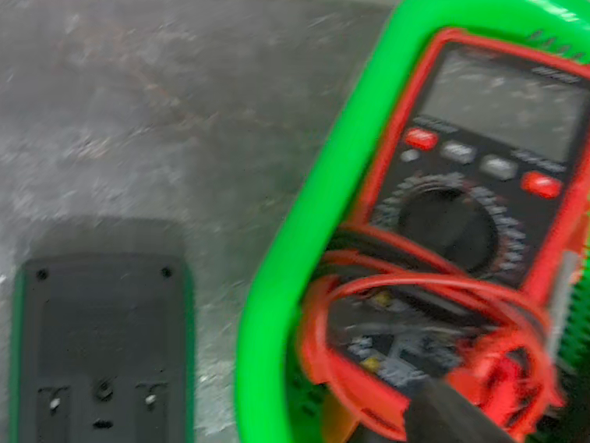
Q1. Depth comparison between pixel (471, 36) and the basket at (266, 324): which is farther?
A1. That's pixel (471, 36).

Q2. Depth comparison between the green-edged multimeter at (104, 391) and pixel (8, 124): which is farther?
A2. That's pixel (8, 124).

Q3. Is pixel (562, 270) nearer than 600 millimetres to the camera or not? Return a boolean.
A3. True

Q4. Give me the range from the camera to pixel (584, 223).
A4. 26 centimetres or so.

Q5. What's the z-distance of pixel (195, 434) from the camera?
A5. Depth: 25 centimetres.

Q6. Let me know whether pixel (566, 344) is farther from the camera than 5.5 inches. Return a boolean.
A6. True

